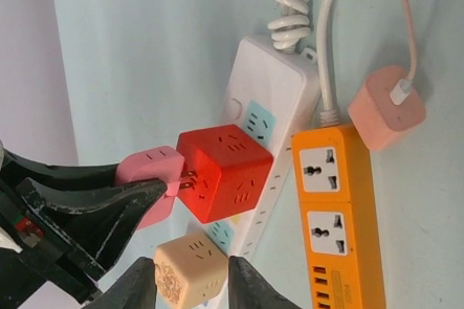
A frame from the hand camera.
[request] Which is nearer the left edge of the frame, the white power strip or the beige plug cube at (191, 261)?
[reply] the beige plug cube
[request] If this photo were placed immediately to the right of another photo, would the pink plug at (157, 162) be closer to the join than to this photo's outer edge?
[reply] yes
[request] After a top-bottom mirror of this image, would the pink plug sit in the right or left half?
[reply] left
[request] From the camera's view, which of left or right makes the statement 'the white power strip lies to the ___ of the beige plug cube at (191, 261)' untrue?
[reply] left
